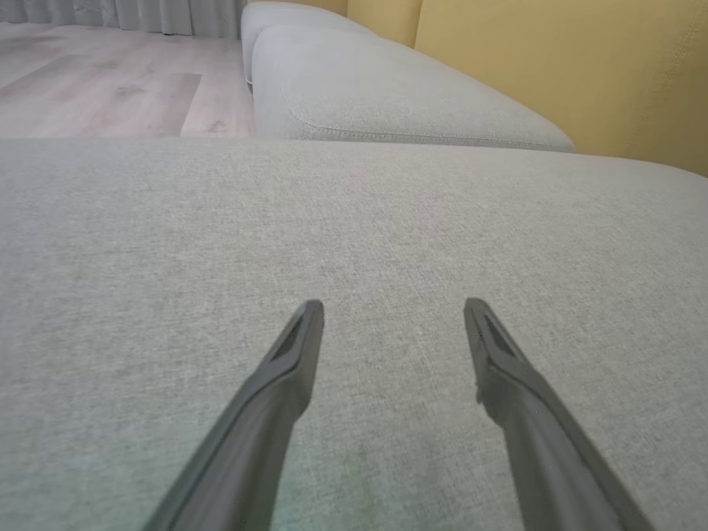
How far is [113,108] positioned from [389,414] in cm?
174.7

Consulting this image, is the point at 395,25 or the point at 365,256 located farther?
the point at 395,25

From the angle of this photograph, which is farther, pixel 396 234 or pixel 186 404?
pixel 396 234

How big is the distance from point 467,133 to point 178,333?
55.3cm

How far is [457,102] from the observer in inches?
24.76

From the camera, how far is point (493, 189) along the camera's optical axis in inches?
10.78

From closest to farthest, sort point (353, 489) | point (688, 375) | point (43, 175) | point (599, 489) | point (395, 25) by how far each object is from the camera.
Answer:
point (599, 489) < point (353, 489) < point (688, 375) < point (43, 175) < point (395, 25)

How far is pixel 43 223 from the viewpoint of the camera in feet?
0.62

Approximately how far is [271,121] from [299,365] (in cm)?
66.6

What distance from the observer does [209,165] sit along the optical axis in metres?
0.26

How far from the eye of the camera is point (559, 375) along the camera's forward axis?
141mm

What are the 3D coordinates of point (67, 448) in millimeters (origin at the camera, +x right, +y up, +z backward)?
(-84, -53, -108)

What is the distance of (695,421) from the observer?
0.426 feet

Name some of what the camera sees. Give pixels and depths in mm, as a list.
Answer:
- yellow backrest [599, 67]: 654 mm

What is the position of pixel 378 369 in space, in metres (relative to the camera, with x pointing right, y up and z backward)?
(0.009, -0.040, -0.136)

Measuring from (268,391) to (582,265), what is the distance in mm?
200

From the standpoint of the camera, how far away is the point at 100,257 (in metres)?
0.17

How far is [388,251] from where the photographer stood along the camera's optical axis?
19.3 cm
